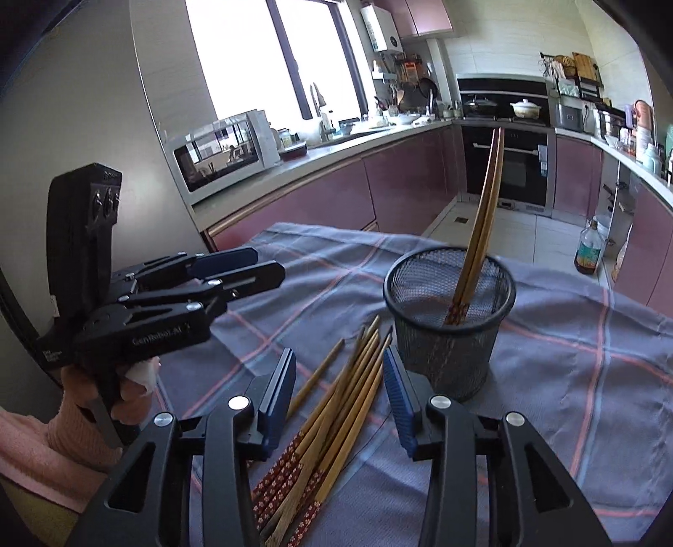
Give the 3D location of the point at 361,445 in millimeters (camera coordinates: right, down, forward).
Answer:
(18, 119, 174)

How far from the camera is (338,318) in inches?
11.48

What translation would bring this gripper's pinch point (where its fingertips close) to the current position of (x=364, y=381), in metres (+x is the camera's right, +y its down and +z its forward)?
(0.021, 0.043, 0.089)

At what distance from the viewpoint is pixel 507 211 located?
73.03 inches

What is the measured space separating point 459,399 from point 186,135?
0.937 m

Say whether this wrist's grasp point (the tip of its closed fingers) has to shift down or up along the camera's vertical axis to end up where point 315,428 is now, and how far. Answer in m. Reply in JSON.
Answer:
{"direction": "down", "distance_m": 0.075}

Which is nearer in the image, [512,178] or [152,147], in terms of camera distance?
[152,147]

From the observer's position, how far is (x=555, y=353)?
0.567 ft

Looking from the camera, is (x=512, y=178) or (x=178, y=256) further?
(x=512, y=178)

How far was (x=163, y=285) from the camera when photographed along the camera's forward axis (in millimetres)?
160

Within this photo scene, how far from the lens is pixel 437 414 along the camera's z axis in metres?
0.072

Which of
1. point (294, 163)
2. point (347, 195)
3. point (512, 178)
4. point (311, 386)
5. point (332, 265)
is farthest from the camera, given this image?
point (512, 178)

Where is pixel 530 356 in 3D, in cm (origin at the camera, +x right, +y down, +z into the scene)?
(17.6, 6.0, 18.4)

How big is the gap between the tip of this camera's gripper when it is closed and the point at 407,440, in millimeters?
63

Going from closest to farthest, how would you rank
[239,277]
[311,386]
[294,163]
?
[239,277], [311,386], [294,163]

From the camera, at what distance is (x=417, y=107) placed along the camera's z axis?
2010mm

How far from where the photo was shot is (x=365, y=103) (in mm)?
1892

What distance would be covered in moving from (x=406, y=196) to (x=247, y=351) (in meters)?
1.348

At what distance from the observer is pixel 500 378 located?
7.16 inches

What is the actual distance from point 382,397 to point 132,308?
19.4cm

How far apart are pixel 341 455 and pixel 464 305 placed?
14.4 centimetres

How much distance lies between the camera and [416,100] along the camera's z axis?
6.481ft

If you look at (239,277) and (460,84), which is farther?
(460,84)

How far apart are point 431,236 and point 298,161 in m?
1.235

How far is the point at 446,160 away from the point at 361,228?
1312mm

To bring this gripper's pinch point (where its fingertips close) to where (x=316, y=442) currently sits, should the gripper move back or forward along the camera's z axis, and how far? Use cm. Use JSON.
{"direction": "forward", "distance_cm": 4.8}

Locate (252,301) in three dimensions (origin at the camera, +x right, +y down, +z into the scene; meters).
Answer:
(-0.125, 0.015, 0.359)
